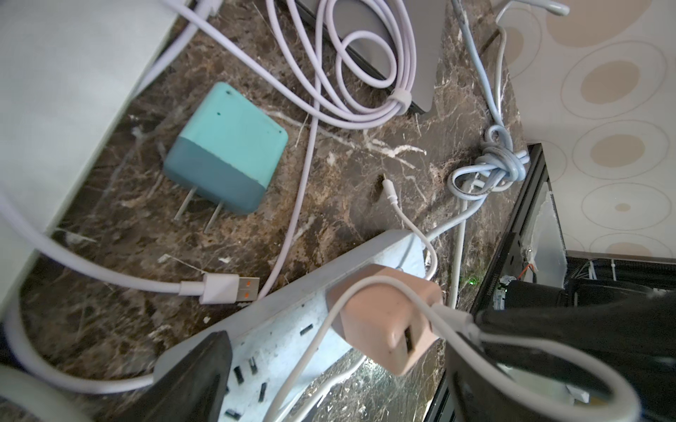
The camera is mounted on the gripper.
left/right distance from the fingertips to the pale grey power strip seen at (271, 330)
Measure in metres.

left by 0.030m

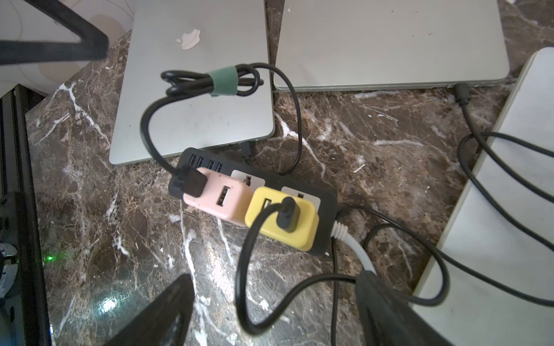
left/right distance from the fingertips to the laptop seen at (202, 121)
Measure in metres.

left by 0.085m

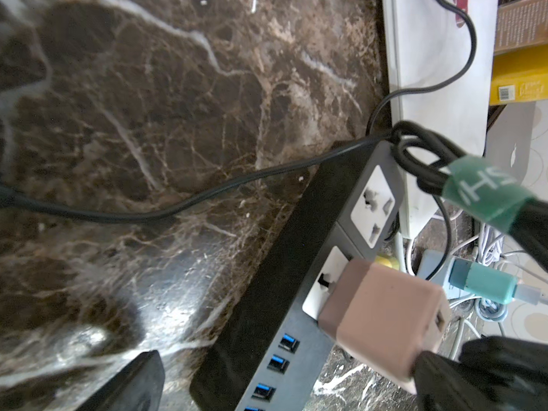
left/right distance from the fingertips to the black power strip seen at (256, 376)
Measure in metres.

left by 0.012m

